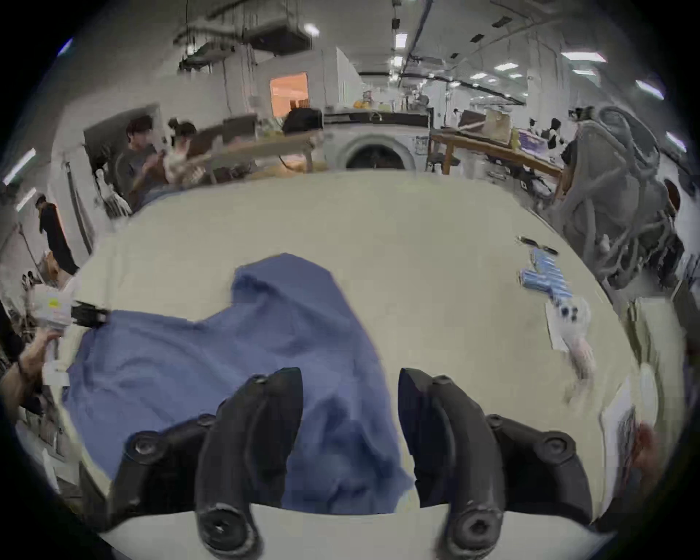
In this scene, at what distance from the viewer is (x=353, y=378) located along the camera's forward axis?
0.19 metres

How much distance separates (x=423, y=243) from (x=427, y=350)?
226 mm

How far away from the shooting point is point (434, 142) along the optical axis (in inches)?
36.28

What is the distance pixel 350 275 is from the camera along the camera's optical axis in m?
0.31

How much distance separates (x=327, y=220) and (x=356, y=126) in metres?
0.83

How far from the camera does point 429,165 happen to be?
3.336 feet

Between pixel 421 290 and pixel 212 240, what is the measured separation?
1.480ft

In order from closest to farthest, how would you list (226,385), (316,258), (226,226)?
(226,385) < (316,258) < (226,226)

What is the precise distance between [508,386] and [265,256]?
419 millimetres

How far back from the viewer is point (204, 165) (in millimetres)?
1044

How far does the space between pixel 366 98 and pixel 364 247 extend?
1.26 m

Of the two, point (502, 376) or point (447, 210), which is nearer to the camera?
point (502, 376)

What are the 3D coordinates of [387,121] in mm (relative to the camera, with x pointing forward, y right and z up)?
(872, 199, 839)

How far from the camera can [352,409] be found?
167 millimetres

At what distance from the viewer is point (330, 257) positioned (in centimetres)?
34.7

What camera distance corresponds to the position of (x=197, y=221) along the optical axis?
49.9cm

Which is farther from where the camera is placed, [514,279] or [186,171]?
[186,171]

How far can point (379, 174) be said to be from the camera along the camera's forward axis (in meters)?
0.76

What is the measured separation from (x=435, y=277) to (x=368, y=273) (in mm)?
107

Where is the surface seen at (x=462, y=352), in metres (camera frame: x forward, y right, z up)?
(0.215, 0.134, -0.086)

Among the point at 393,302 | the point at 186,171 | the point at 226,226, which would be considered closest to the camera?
the point at 393,302

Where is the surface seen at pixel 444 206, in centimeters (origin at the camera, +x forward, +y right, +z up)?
(51.8, 26.4, 20.5)

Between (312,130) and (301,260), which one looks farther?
(312,130)
